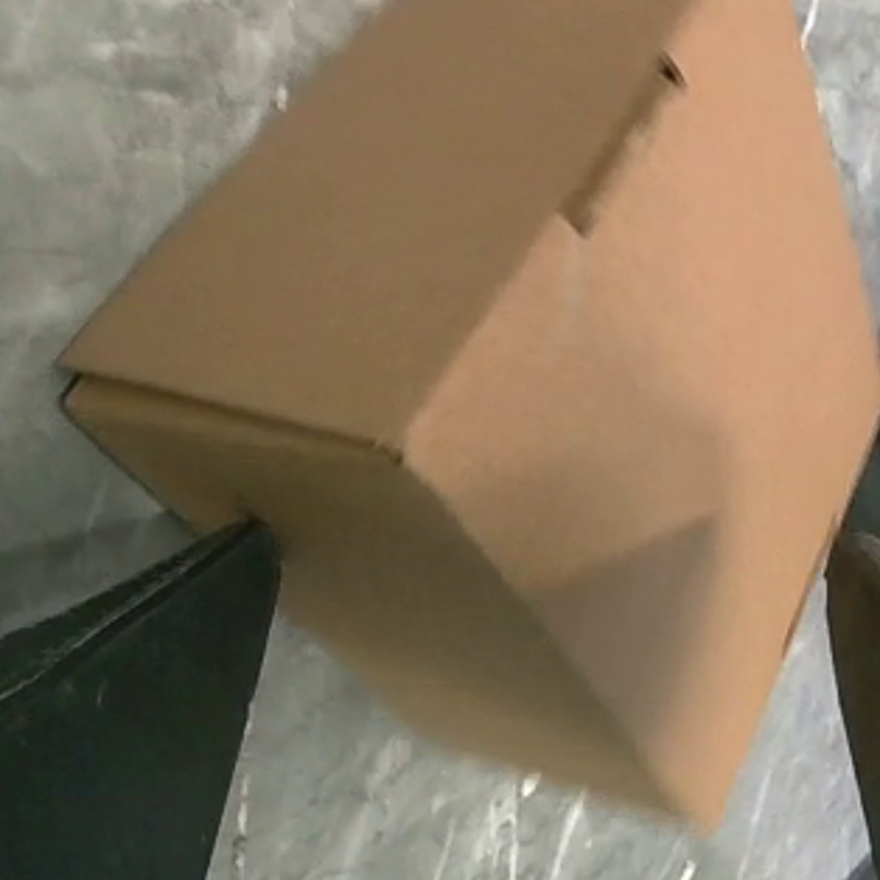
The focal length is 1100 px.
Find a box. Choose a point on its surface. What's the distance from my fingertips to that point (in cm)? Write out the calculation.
Where the fingertips would meet: at (544, 552), depth ~ 14.9 cm
Box: at (508, 304), depth ~ 12.0 cm
Forward = object depth - fingertip depth = 12.0 - 14.9 = -2.9 cm
Right of the fingertips ~ -0.3 cm
Down from the fingertips ~ -3.1 cm
Straight-line distance = sqrt(forward**2 + right**2 + down**2) = sqrt((-2.9)**2 + (-0.3)**2 + (-3.1)**2) = 4.3 cm
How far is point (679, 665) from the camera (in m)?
0.165
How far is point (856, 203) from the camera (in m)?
0.368
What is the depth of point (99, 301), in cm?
14.6
